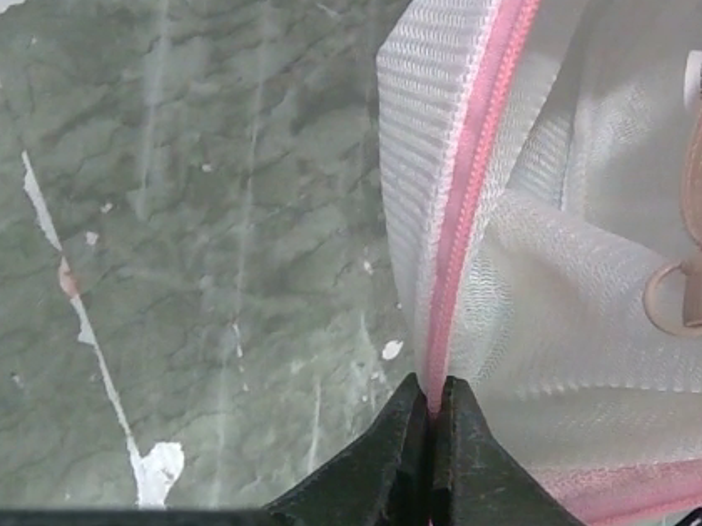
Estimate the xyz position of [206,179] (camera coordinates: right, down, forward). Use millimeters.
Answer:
(-39, -23, 214)

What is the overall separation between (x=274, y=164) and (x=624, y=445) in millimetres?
132

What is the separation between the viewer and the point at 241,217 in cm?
21.9

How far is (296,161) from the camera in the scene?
0.744 ft

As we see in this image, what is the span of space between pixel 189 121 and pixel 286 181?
0.032m

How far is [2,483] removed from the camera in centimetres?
19.0

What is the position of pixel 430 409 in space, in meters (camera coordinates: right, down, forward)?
(0.013, 0.025, 0.119)

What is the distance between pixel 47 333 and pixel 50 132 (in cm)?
5.0

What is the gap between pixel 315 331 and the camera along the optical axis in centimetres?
22.9

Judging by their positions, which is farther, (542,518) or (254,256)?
(254,256)

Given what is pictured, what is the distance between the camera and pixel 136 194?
206 mm

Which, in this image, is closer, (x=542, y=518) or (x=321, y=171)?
(x=542, y=518)

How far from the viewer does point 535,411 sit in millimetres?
149

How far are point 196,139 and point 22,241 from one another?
0.052 meters

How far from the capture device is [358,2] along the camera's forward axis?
0.777ft

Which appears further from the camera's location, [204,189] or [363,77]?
[363,77]

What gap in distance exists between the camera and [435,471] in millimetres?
94

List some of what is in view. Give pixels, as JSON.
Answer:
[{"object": "pink zipper", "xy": [472, 139]}, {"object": "white mesh laundry bag", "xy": [549, 286]}]
